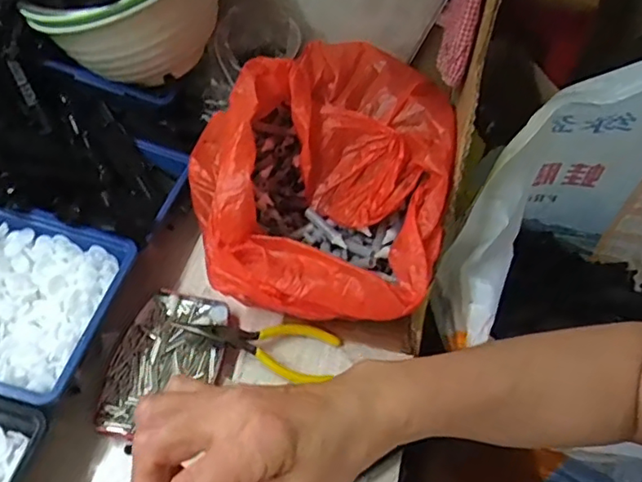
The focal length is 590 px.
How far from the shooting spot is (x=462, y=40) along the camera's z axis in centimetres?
49.3

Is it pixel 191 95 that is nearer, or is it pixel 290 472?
pixel 290 472

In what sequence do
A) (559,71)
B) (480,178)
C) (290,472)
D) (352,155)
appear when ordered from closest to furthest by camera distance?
1. (290,472)
2. (352,155)
3. (480,178)
4. (559,71)

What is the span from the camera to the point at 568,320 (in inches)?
32.83

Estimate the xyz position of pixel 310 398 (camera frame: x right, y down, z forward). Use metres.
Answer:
(-0.005, 0.072, 0.270)

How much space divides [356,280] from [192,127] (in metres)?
0.228

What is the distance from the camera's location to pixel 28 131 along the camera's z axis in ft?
1.661

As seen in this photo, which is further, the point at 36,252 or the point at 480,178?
the point at 480,178

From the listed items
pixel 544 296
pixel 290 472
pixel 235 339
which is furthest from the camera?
pixel 544 296

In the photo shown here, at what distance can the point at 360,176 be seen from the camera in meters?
0.513

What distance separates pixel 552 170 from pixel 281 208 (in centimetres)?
41.7

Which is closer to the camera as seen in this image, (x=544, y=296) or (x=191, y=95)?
(x=191, y=95)

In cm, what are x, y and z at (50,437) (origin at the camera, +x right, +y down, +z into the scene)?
(-19.4, 14.1, 41.4)

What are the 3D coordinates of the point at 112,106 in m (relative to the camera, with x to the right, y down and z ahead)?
(-0.188, -0.121, 0.523)

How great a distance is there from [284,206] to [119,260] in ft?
0.498

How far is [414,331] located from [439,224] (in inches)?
3.42

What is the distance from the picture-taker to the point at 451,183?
48.4 cm

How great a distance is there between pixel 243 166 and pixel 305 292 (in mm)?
104

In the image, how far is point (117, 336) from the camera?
46.2 centimetres

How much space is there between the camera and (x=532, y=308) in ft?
2.701

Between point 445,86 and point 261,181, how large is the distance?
7.15 inches

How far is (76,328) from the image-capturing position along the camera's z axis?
42.1 cm

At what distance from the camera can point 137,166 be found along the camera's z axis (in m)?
0.526
